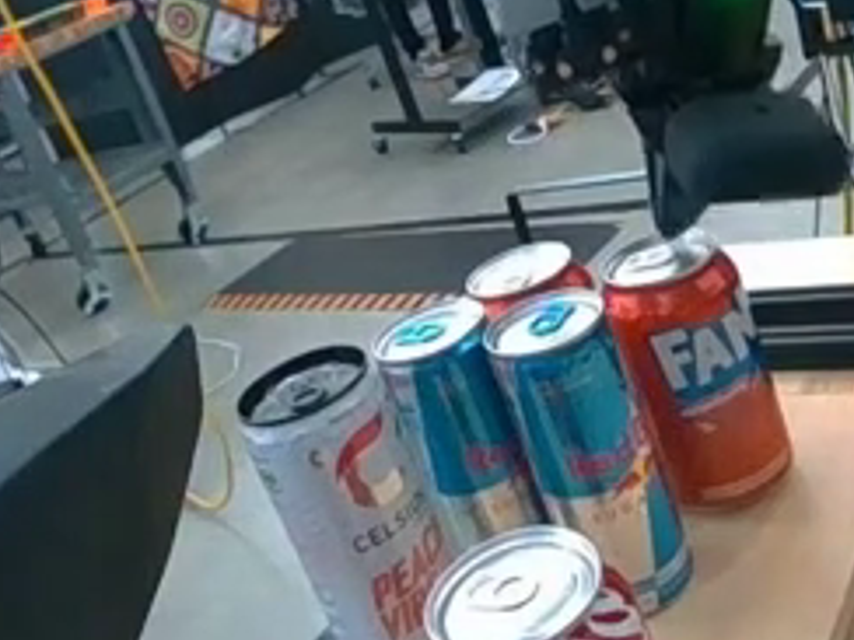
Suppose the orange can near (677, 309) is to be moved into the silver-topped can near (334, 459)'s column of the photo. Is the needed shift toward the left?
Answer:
yes
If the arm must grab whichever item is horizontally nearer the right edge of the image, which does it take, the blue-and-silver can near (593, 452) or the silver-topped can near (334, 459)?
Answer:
the blue-and-silver can
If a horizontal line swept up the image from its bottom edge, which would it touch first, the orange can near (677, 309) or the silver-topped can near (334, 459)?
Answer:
the silver-topped can
